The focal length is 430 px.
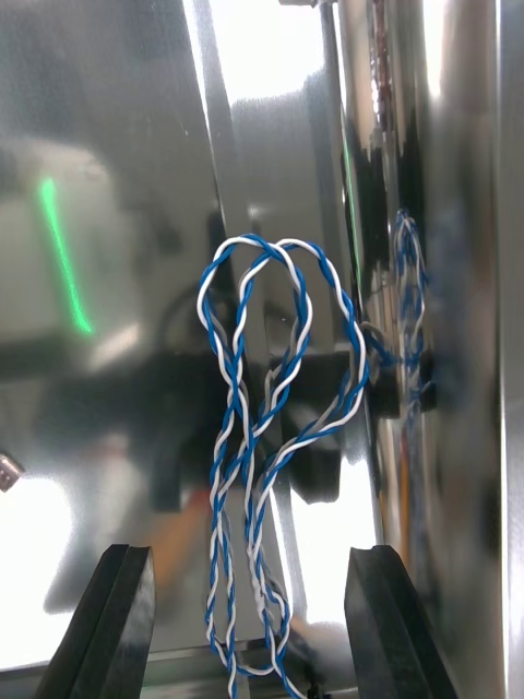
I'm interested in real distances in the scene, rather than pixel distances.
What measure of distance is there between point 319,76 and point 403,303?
0.053 meters

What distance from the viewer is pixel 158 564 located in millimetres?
125

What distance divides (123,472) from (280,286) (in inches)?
2.58

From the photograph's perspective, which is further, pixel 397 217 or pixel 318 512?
pixel 318 512

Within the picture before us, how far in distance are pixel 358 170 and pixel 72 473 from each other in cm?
10.7

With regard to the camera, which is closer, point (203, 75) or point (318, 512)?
point (203, 75)

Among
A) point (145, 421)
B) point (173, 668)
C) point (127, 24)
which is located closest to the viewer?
point (127, 24)

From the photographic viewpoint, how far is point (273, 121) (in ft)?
0.312

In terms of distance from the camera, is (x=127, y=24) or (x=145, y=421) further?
(x=145, y=421)

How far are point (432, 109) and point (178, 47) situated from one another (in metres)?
0.055

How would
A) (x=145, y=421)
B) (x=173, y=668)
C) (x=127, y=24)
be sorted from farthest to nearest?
1. (x=173, y=668)
2. (x=145, y=421)
3. (x=127, y=24)

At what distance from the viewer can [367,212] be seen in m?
0.100

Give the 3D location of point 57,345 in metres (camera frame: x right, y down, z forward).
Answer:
(-0.049, -0.001, 0.108)

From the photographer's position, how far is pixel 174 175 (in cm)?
9.8

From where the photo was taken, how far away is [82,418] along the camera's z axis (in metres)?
0.113

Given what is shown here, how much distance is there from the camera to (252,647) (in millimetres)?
133

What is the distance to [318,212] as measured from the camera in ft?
0.328

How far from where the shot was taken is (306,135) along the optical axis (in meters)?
0.096

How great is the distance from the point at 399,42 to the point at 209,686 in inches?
7.20

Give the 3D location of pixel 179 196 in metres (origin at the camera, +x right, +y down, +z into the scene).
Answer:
(-0.017, -0.035, 0.099)

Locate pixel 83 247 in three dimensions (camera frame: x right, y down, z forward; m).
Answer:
(-0.040, -0.024, 0.102)

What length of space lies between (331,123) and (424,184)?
0.97 inches

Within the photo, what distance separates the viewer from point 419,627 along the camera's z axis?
80 millimetres
